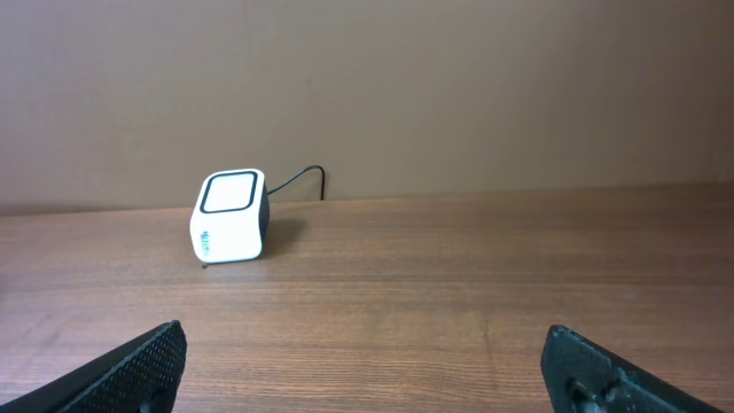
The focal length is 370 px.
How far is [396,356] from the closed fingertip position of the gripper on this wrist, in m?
0.25

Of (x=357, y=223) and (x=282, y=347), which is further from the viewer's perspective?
(x=357, y=223)

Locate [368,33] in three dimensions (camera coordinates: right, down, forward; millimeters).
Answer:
(7, -242, 525)

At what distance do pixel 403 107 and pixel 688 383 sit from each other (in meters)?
0.44

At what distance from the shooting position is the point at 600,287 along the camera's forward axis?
38.2cm

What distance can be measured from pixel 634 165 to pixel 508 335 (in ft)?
1.37

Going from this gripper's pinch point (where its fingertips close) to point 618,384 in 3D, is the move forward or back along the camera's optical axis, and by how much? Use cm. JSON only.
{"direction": "back", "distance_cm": 2.8}

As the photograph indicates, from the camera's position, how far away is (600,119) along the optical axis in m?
0.55

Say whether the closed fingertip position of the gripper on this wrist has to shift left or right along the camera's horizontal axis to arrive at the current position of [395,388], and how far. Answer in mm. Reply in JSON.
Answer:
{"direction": "right", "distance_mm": 25}

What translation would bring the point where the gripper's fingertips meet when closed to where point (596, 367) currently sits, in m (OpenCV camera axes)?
(0.046, -0.003, -0.022)

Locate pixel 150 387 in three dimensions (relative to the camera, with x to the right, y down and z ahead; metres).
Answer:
(-0.047, 0.040, 0.081)

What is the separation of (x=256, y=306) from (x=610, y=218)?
473mm

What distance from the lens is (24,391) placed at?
0.32m

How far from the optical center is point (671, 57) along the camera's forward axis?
50.5 centimetres

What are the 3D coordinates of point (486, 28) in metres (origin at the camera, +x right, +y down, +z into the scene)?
(0.170, -0.244, 0.509)

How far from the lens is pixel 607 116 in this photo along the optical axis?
0.55 meters

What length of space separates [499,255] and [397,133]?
0.804 ft

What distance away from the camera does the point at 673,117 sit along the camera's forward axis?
1.767 feet

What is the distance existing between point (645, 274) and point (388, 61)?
414mm

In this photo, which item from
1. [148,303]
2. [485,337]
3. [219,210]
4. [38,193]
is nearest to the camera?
[485,337]

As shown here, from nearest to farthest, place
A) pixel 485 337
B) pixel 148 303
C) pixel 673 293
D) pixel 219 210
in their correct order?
pixel 485 337 < pixel 673 293 < pixel 148 303 < pixel 219 210

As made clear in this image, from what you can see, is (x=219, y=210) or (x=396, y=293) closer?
(x=396, y=293)

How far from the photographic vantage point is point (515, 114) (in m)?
0.56

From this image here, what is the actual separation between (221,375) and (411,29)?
47.9 centimetres

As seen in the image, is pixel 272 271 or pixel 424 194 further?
pixel 424 194

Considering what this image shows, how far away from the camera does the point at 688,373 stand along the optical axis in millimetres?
285

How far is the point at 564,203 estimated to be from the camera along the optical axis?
1.828ft
